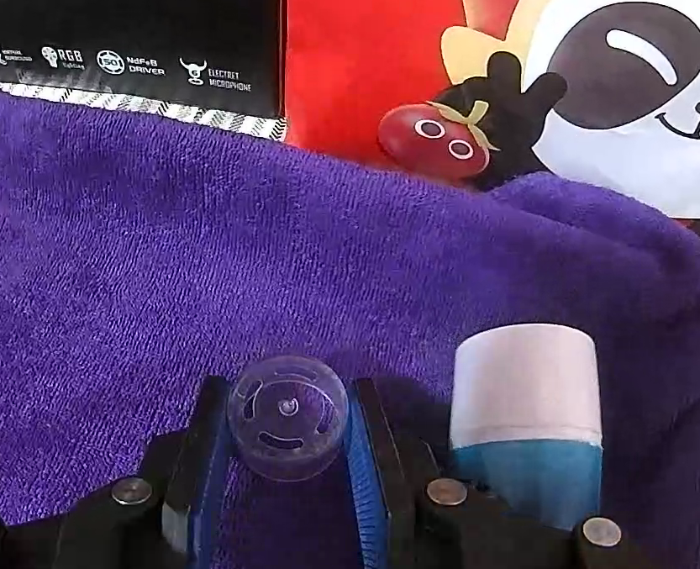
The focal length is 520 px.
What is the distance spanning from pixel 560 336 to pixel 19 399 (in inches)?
5.45

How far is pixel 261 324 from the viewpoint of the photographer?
13.5cm

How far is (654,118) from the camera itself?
114mm

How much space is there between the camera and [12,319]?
0.419ft

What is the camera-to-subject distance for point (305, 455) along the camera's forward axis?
0.371 feet

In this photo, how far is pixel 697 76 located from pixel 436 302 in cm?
9.2

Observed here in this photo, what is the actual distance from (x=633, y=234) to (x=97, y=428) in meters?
0.148

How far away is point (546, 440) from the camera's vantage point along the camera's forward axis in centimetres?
9.6

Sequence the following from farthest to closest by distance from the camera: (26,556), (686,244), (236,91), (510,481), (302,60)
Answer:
(236,91) > (302,60) > (686,244) > (510,481) > (26,556)

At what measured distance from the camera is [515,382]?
0.333 ft

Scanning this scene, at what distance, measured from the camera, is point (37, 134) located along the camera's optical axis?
0.415 ft

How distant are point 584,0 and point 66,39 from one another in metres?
0.170

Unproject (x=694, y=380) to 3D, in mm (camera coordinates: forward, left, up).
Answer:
(110, -89, -25)

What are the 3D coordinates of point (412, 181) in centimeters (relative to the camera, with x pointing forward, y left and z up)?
(12.4, -1.5, 2.5)

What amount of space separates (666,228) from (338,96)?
99 millimetres

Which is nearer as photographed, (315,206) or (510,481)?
(510,481)

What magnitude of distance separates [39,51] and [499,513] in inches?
8.24

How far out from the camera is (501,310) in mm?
128

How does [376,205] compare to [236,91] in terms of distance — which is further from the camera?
[236,91]

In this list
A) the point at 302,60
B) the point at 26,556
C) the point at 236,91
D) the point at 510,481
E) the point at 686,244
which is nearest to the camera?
the point at 26,556

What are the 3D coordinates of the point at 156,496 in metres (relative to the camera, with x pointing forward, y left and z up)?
(0.075, 0.030, -0.035)

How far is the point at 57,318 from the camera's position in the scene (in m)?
0.130
